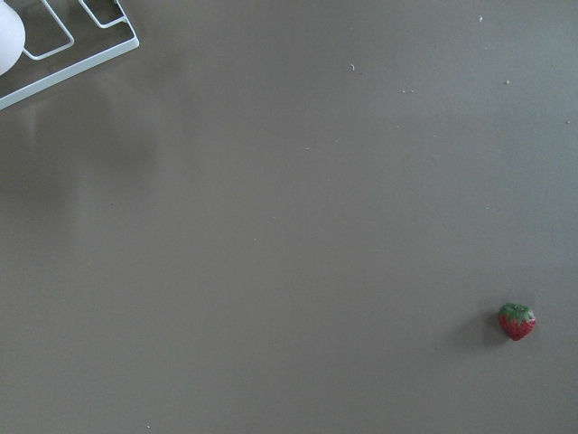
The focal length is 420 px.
Give me the depth of the surface at (416, 383). Report lengths in meters. Digits only. 0.404
what depth is the surface at (186, 246) at
Report lengths in meters. Digits only. 0.406
Find the distance between the surface at (32, 241) and the camera. Report lengths in meters. Digits only. 0.393
Estimate how far from the lens the surface at (442, 221) is. Report lengths in meters. Digits only. 0.434
Given 0.62 m, is the surface at (447, 146) nearer the camera than that? Yep
How far does the camera sit from the surface at (551, 403) (meters)? Digits only. 0.413
